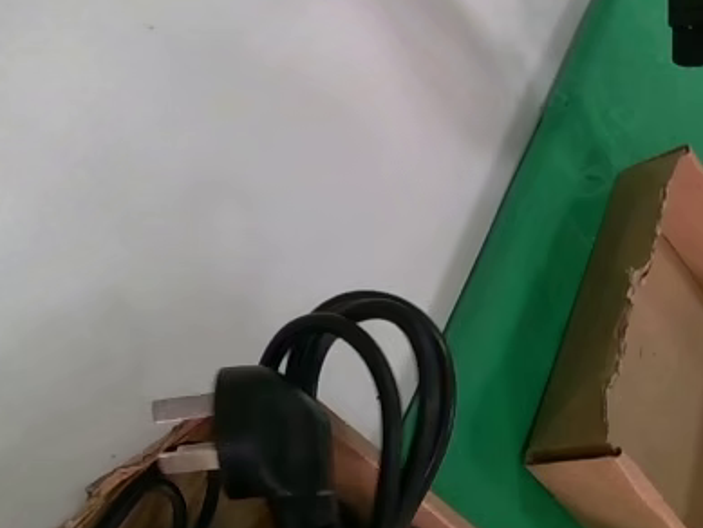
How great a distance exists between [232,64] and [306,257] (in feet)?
0.304

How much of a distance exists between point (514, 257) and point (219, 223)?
0.563 ft

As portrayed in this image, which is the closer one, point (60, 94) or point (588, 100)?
point (60, 94)

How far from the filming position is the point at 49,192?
25.2 centimetres

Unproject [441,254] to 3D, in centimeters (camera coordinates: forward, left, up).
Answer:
(37.5, -4.8, 0.5)

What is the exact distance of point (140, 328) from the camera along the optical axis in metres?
0.256

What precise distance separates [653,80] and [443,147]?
0.885 ft

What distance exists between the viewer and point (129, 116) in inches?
11.10

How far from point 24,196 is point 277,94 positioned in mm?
132

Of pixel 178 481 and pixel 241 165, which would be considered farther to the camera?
pixel 241 165

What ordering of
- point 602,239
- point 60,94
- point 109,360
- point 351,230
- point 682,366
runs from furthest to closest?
1. point 682,366
2. point 602,239
3. point 351,230
4. point 60,94
5. point 109,360

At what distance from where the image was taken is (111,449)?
235 mm

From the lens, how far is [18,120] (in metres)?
0.253

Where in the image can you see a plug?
(270,438)

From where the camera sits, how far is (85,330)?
9.58 inches

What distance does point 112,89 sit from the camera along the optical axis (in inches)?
11.06

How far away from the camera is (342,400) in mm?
299

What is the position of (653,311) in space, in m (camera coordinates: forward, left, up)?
(0.475, -0.206, -0.033)
